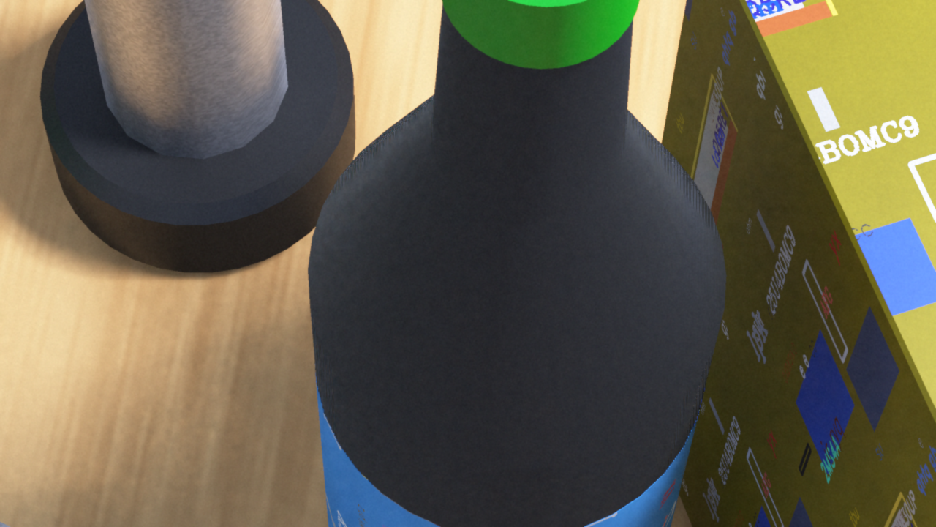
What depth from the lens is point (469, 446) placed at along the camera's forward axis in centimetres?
45.3

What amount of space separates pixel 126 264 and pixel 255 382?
0.048 metres

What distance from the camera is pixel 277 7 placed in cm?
62.5

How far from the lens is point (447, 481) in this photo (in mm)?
467

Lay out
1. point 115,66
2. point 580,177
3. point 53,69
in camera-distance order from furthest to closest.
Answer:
point 53,69
point 115,66
point 580,177

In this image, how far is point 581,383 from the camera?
17.51 inches

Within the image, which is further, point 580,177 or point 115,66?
point 115,66

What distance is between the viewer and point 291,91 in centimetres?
66.2

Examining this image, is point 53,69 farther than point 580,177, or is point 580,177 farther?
point 53,69

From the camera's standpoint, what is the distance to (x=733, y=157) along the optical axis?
1.685 ft

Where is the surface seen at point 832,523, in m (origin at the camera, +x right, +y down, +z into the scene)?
(0.073, 0.052, 0.523)

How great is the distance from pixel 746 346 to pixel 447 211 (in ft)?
0.455

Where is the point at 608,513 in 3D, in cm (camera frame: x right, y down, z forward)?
(2.6, 4.7, 48.9)

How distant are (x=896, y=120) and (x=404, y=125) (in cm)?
9.0

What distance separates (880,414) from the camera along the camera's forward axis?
0.470 metres

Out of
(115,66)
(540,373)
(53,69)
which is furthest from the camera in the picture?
(53,69)

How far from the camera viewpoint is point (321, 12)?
674 millimetres

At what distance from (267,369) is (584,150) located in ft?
0.901

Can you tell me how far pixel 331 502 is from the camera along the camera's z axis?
0.540 meters

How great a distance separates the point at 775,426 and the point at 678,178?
0.102 meters

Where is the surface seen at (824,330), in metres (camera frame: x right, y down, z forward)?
(0.067, 0.013, 0.489)

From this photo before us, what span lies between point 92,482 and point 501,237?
0.257 meters

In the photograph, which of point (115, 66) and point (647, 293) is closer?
point (647, 293)
